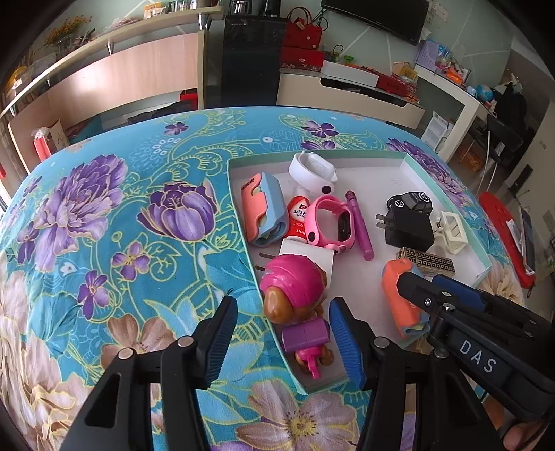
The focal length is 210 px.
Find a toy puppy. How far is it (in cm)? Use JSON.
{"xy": [293, 282], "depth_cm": 12.4}
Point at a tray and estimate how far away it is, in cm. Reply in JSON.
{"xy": [376, 176], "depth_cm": 27.8}
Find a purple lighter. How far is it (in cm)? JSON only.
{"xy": [361, 232], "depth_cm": 19.4}
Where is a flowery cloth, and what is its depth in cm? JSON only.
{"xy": [122, 248], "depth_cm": 16.9}
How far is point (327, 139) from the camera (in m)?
0.316
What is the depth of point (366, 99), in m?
1.155
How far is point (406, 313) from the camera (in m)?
0.132
